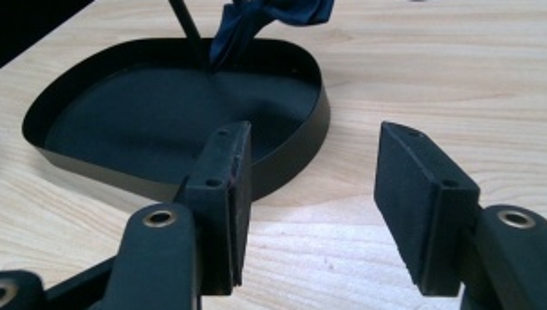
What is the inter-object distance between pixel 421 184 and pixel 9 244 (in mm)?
317

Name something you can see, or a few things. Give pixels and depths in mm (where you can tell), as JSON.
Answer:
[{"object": "bow tie", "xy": [280, 0]}, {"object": "tray", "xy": [298, 148], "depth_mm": 243}]

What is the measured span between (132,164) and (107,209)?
41 millimetres

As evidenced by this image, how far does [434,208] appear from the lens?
0.07 m

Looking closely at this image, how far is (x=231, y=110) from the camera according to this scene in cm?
32.0

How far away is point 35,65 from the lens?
533 millimetres

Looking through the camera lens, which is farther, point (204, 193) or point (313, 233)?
point (313, 233)

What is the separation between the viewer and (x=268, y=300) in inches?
8.00

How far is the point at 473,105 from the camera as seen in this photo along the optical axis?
0.816 ft

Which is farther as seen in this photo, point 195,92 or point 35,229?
point 195,92

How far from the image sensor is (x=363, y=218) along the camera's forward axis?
0.714ft

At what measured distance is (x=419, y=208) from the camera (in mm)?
79

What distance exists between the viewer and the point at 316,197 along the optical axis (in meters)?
0.24

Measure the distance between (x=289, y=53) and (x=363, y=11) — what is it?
0.352ft

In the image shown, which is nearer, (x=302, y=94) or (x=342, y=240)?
(x=342, y=240)

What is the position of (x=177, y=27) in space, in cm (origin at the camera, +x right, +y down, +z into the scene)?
(-11.8, -15.7, 48.1)

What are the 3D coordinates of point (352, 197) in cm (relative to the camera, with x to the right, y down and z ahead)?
(4.7, 2.5, 22.9)

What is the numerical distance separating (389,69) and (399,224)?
0.23 m
